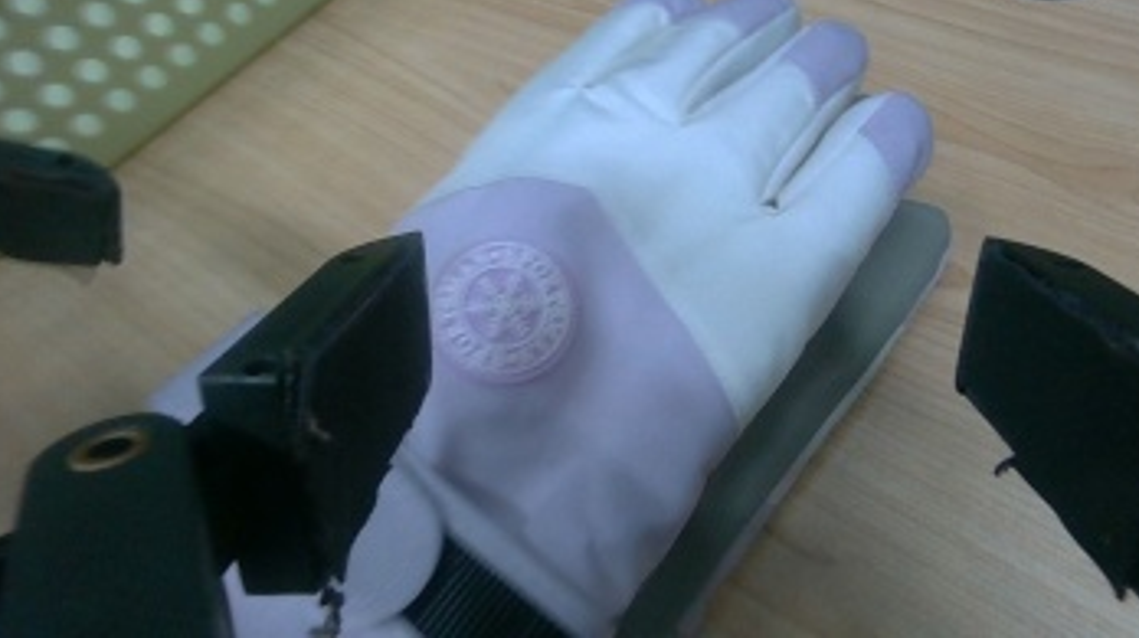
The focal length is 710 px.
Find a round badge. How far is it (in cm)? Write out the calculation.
Pixel: (499, 309)
Edge pixels: (504, 243), (504, 381)
Span in the image = 381 - 243 = 138 px
Real span ~ 2.8 cm
Distance from the camera = focal length * real span / span in the image = 710 * 2.8 / 138 = 14.4 cm
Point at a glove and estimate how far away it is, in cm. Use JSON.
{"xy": [652, 230], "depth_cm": 15.5}
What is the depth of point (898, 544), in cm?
17.5
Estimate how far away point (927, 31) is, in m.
0.28
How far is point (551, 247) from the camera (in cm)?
14.9
